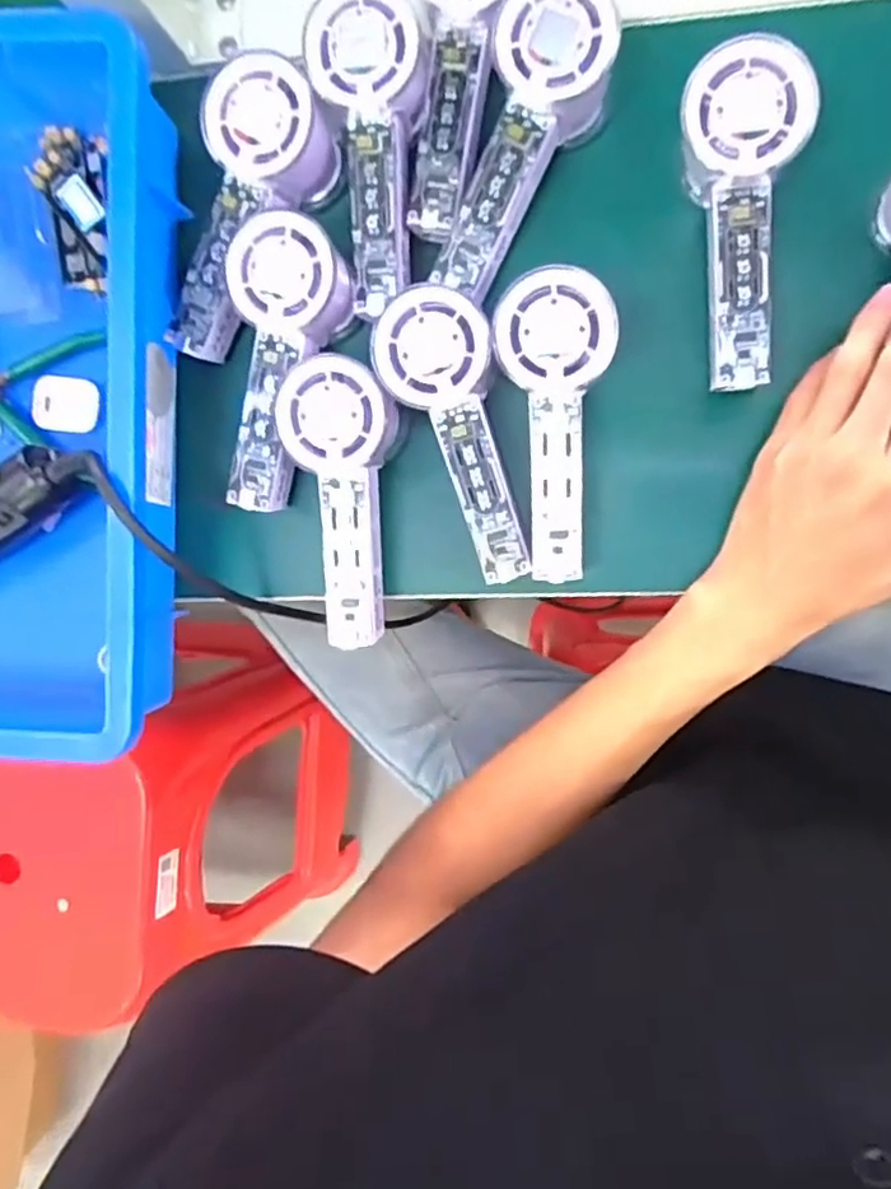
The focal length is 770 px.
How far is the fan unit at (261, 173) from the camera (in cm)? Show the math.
Endpoints: (263, 50), (221, 363)
True size ≈ 17.1 cm
Apparent size = √((263 - 221)² + (363 - 50)²) = 316 px
Depth = focal length × true size / apparent size = 770 × 17.1 / 316 = 41.7 cm
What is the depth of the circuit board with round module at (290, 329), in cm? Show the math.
Endpoints: (284, 209), (284, 509)
True size ≈ 15.7 cm
Apparent size = 509 - 209 = 300 px
Depth = focal length × true size / apparent size = 770 × 15.7 / 300 = 40.3 cm
